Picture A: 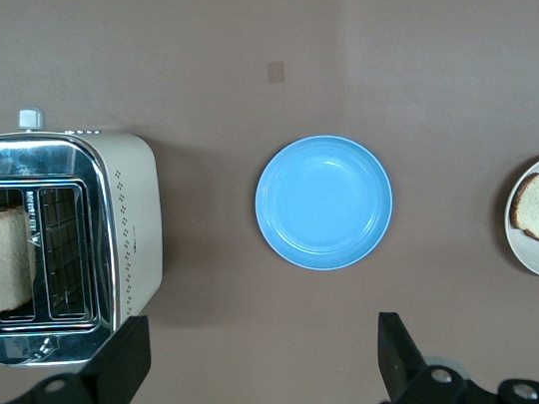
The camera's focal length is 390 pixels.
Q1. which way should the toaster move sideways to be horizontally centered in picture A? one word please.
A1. right

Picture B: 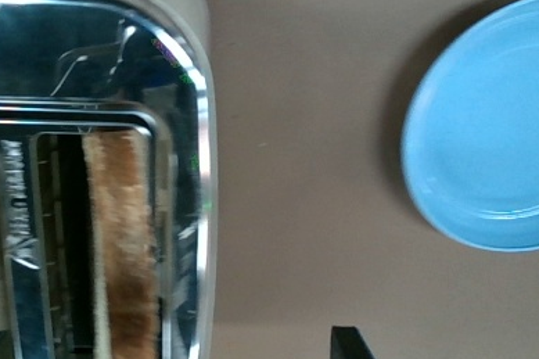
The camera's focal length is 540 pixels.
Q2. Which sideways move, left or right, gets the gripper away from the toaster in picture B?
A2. right

